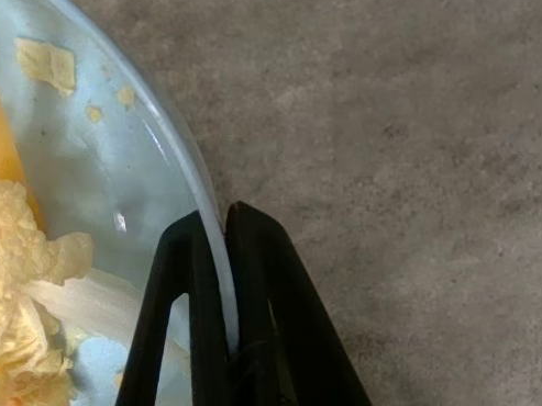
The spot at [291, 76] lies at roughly 69.1 centimeters from the camera.
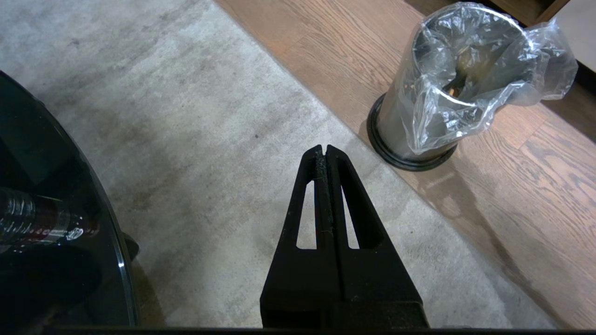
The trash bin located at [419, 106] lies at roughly 47.3 centimeters from the camera.
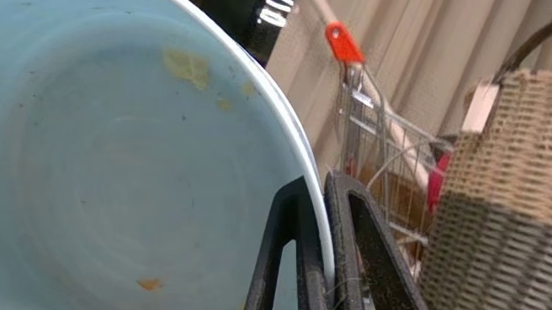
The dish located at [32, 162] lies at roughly 16.4 centimeters from the camera.
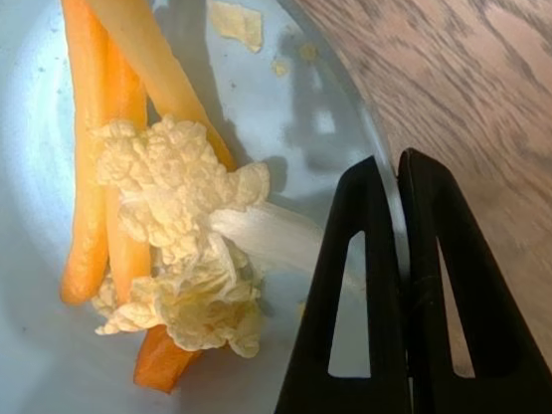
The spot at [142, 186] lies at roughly 13.3 centimeters from the camera.
